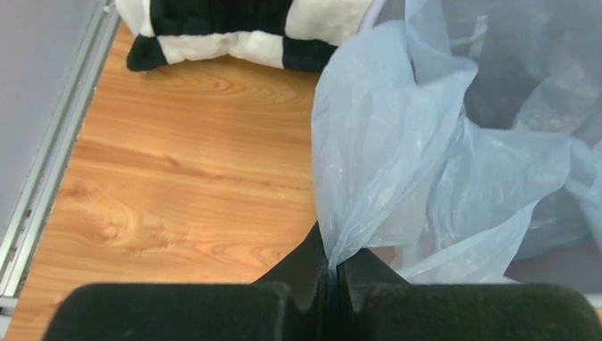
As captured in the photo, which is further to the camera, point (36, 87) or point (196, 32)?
point (36, 87)

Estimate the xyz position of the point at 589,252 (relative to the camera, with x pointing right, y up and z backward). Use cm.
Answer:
(18.2, -5.2, -22.5)

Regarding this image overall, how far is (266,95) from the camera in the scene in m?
0.505

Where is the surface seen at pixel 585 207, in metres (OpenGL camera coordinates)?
(0.166, -0.022, -0.209)

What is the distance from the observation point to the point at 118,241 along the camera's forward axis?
43.7 centimetres

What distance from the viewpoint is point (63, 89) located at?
537mm

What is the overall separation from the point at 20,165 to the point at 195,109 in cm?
21.5

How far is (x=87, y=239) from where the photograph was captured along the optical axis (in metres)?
0.435

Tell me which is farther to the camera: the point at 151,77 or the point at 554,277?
the point at 151,77

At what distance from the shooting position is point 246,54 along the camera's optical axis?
17.67 inches

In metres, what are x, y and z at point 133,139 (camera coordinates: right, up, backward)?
(-0.197, 0.036, -0.473)

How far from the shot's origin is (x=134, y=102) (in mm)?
488

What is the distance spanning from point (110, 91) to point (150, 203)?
6.00 inches

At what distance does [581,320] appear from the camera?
1.23 inches

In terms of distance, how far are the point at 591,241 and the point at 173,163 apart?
0.415m

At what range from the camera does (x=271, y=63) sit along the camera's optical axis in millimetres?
450

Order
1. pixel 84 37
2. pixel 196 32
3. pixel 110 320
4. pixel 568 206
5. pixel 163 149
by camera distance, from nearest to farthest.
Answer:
pixel 110 320 → pixel 568 206 → pixel 196 32 → pixel 163 149 → pixel 84 37

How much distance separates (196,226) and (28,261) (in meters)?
0.190

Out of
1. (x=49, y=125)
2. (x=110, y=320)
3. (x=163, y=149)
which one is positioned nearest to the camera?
(x=110, y=320)

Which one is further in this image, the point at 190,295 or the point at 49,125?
the point at 49,125

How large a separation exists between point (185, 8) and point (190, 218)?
0.224 metres

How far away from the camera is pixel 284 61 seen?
44.1 cm

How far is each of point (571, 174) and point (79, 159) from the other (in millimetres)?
479
